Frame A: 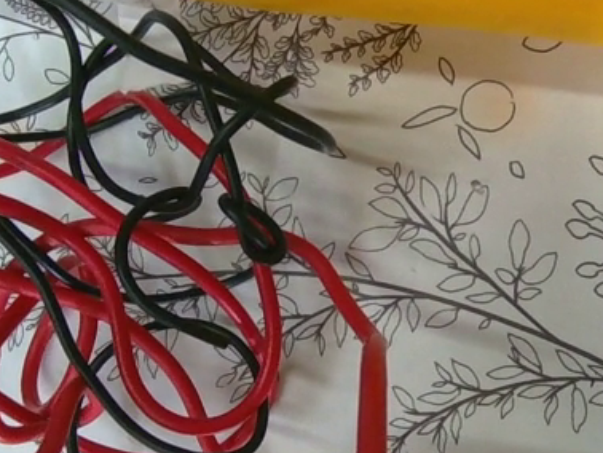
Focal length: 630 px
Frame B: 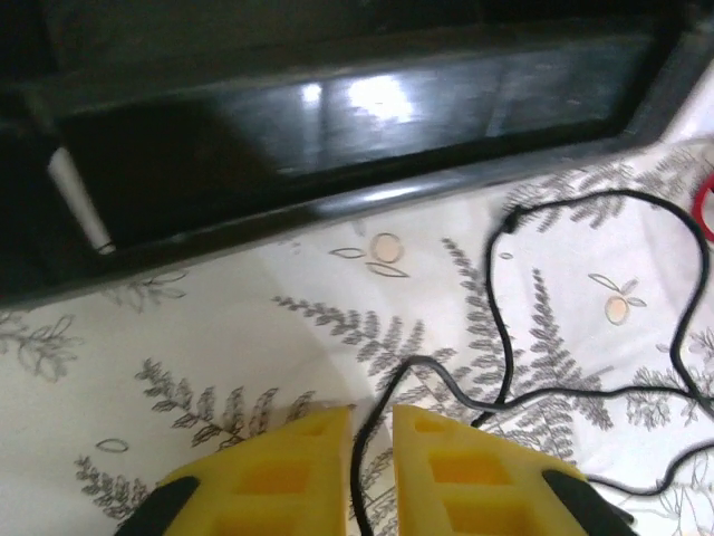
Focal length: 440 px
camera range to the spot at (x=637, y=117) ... 8.0 cm
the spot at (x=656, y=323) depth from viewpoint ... 12.9 cm
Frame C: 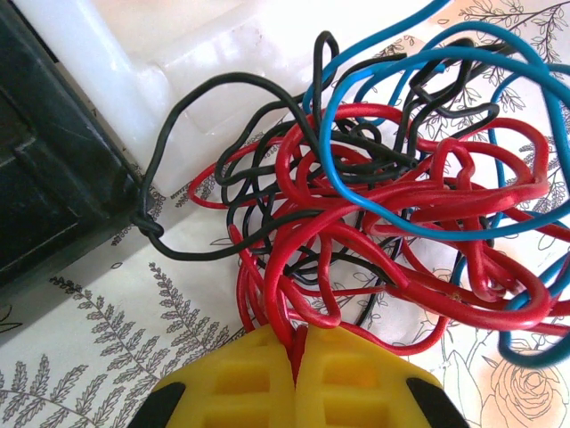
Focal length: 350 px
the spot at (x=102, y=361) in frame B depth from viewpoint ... 8.1 cm
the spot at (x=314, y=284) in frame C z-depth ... 10.7 cm
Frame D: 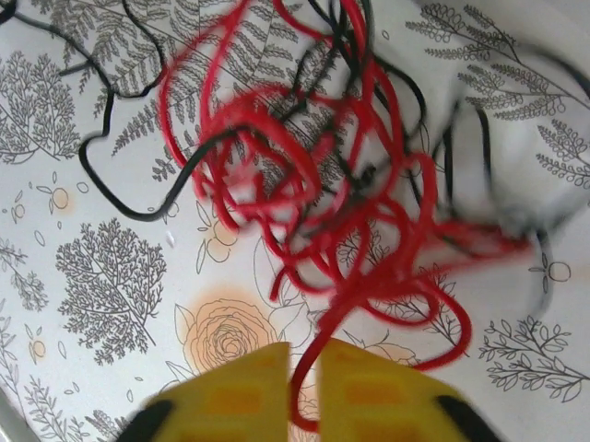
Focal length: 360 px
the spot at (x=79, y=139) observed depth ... 14.9 cm
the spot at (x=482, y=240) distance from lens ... 10.6 cm
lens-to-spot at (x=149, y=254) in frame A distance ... 12.3 cm
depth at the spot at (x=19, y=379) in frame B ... 7.6 cm
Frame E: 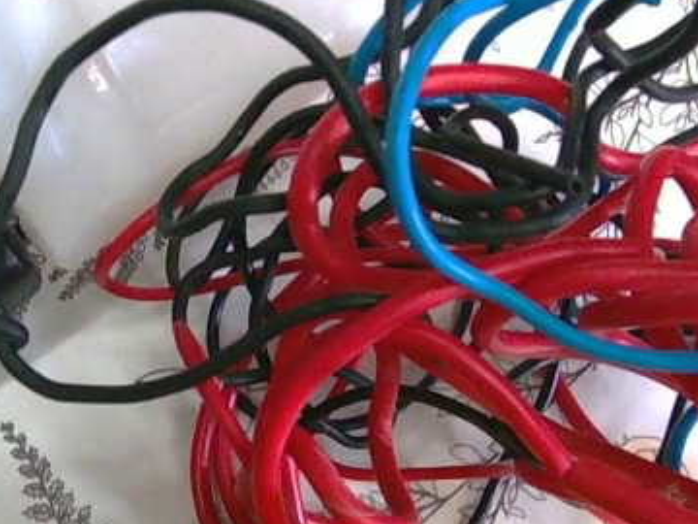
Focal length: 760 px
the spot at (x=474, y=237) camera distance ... 8.0 cm
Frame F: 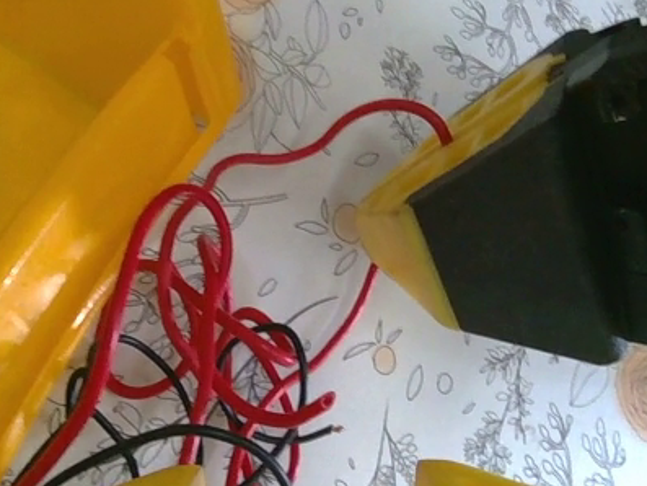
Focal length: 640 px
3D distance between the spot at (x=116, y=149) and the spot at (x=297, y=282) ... 7.4 cm
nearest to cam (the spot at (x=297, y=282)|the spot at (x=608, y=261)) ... the spot at (x=608, y=261)
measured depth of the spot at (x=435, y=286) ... 14.7 cm
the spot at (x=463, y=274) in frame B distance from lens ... 10.8 cm
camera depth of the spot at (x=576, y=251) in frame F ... 12.5 cm
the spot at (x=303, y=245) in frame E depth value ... 7.8 cm
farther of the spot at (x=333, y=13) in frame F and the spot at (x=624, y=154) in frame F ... the spot at (x=333, y=13) in frame F
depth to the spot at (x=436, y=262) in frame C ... 11.9 cm
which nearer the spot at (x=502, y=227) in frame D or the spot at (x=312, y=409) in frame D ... the spot at (x=502, y=227) in frame D
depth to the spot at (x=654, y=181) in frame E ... 8.8 cm
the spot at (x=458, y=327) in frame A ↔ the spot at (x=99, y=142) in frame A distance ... 7.9 cm
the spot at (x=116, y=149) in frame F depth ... 12.2 cm
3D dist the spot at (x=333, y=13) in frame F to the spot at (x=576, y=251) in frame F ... 13.1 cm
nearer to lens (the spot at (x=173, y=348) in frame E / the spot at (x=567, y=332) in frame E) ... the spot at (x=567, y=332) in frame E
